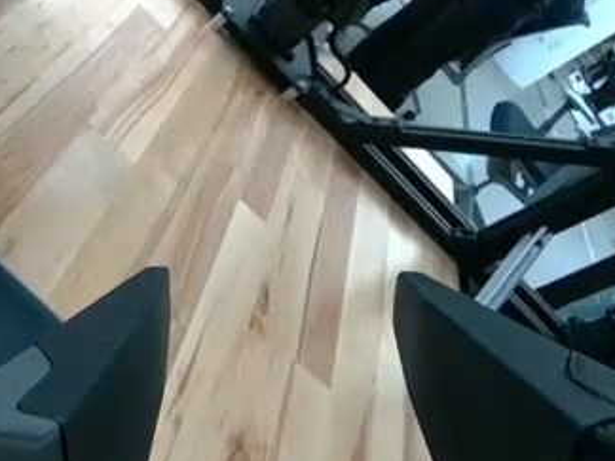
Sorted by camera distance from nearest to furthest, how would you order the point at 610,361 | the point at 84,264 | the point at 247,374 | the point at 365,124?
the point at 84,264 < the point at 247,374 < the point at 365,124 < the point at 610,361

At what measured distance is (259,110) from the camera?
0.607 m

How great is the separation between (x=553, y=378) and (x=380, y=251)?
59.1cm

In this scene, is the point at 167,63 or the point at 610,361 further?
the point at 610,361

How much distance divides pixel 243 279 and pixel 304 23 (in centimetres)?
29.6

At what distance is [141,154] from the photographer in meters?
0.444

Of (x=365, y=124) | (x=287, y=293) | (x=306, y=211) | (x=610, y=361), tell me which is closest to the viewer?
(x=287, y=293)

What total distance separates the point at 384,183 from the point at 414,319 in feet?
2.113

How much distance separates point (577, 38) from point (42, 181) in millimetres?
4988

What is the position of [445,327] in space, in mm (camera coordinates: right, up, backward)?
(19, -14, -91)

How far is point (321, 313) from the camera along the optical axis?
1.728ft

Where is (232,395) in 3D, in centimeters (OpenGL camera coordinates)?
(-5.0, -10.8, -40.5)

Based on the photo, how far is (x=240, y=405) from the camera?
1.337ft

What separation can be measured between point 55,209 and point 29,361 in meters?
0.321

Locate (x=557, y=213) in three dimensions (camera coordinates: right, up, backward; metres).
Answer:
(0.279, 0.020, -0.728)

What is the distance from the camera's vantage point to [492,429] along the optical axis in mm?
80

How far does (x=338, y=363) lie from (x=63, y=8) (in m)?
0.357

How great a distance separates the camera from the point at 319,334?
1.677ft

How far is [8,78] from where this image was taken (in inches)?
14.89

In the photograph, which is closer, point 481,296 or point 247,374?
point 247,374

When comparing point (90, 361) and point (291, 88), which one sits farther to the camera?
point (291, 88)

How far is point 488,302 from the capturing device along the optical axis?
28.59 inches

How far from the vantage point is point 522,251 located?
74.2 centimetres
